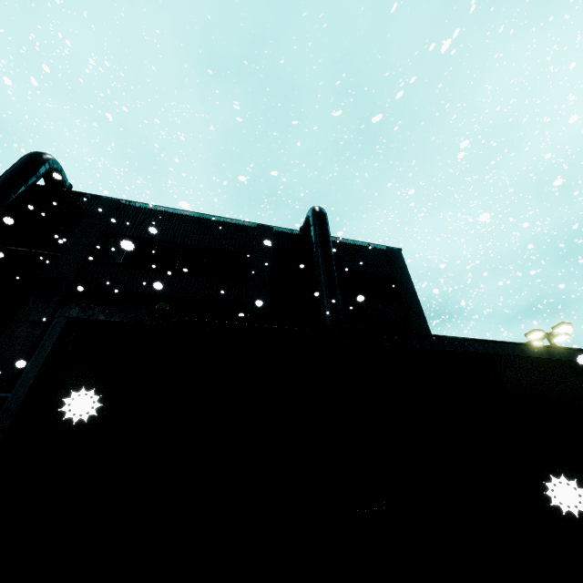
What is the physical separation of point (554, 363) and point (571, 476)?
161 centimetres

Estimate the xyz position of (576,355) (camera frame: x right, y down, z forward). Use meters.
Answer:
(4.34, 0.98, 4.44)

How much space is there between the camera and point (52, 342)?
3.05m

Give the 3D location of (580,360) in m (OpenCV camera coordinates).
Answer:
(4.10, 0.97, 4.13)

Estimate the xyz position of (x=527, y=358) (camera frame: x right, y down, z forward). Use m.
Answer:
(3.43, 0.97, 4.23)

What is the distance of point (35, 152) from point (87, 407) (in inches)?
687

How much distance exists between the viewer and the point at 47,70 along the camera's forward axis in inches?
255

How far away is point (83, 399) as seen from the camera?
1.30 m

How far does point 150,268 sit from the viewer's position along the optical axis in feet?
42.8

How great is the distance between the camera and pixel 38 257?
1206cm

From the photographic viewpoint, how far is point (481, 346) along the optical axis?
418cm

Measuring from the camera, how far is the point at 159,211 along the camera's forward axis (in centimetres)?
1541

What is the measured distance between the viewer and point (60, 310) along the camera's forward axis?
10.9 feet

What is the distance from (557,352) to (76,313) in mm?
6569

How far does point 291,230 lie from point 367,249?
15.6 ft

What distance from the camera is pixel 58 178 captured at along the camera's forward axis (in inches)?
273
